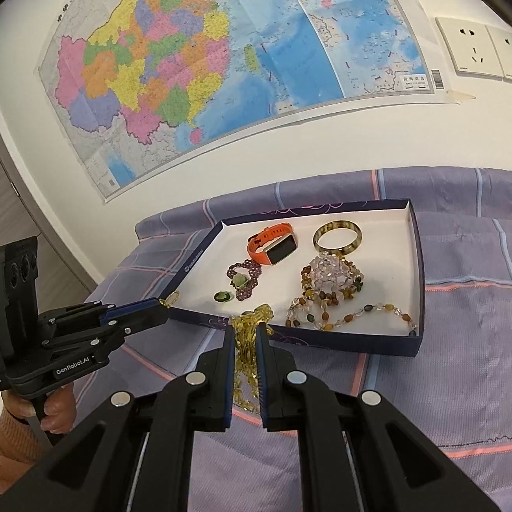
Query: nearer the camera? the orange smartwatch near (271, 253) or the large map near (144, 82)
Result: orange smartwatch
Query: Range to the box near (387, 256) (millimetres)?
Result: 226
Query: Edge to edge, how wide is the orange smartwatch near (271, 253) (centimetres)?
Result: 6.2
